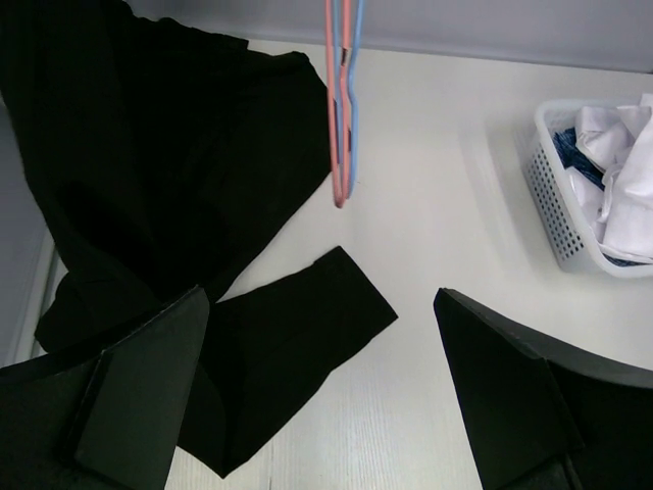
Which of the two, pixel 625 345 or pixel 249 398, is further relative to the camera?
pixel 625 345

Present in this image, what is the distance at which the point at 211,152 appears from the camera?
56.4cm

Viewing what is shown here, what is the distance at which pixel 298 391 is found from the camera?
0.460 meters

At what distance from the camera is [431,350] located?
503 mm

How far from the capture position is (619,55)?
2.500 ft

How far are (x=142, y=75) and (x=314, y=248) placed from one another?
14.44 inches

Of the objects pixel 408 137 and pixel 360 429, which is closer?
pixel 360 429

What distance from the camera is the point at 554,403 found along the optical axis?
75mm

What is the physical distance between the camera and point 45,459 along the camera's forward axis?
0.066 meters

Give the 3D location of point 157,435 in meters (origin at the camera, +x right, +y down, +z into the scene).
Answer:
(-0.046, 0.051, 0.107)

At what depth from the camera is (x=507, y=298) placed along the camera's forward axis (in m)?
0.544

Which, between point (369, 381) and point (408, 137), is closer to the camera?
point (369, 381)

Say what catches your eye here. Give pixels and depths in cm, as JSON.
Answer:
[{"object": "sleeve", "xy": [297, 327], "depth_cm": 48.8}]

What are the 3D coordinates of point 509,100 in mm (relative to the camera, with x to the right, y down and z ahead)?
(319, -260, 694)

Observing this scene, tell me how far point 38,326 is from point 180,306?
415 millimetres

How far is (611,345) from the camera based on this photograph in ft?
1.761

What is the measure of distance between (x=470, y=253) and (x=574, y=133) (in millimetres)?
248

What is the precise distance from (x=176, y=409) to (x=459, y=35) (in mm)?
782
